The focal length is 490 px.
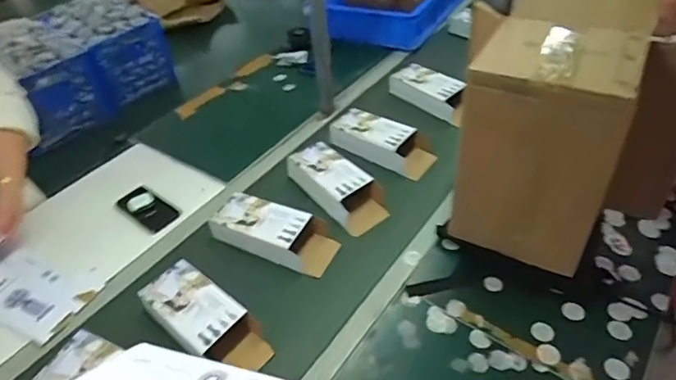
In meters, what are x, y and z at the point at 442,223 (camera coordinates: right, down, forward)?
(0.203, 0.066, 0.950)

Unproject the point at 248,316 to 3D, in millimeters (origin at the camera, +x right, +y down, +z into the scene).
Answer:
(-150, 213, 823)

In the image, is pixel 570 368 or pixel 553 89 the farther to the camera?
pixel 570 368

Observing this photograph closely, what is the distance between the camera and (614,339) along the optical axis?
80.0cm

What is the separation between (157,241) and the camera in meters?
0.97

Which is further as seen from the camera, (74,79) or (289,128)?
(74,79)

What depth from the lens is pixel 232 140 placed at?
1424mm

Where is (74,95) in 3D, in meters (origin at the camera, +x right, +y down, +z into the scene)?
(-1.285, -0.462, 2.383)

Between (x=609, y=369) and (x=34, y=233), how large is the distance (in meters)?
1.11

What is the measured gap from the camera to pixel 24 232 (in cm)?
102.5

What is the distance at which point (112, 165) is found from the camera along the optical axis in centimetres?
116.4

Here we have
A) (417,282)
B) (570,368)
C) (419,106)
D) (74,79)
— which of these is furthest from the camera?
(74,79)

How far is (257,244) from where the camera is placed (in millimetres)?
939

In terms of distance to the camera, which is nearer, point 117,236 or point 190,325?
point 190,325

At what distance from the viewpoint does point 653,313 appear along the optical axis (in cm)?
82.5

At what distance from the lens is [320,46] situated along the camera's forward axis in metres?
1.12

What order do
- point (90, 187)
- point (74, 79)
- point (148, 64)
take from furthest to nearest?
1. point (148, 64)
2. point (74, 79)
3. point (90, 187)

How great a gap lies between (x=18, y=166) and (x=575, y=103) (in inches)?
39.76

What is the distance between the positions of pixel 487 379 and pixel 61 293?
776 mm

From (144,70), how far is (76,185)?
5.273 ft

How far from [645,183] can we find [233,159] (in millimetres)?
1036

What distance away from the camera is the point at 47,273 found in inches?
37.76

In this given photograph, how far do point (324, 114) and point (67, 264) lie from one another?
2.209 ft
